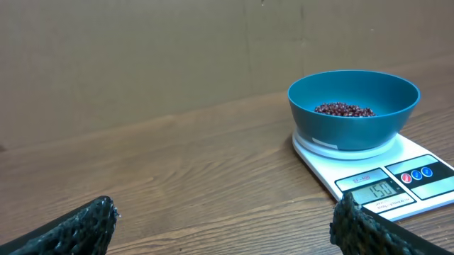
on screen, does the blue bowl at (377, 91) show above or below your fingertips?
above
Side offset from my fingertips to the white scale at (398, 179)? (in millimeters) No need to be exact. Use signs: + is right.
210
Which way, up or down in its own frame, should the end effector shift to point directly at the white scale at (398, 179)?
down
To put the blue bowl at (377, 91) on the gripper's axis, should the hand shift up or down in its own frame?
down
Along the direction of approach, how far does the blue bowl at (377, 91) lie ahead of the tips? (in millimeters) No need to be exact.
286
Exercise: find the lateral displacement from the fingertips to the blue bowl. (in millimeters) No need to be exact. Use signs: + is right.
239
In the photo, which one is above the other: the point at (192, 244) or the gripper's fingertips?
the gripper's fingertips
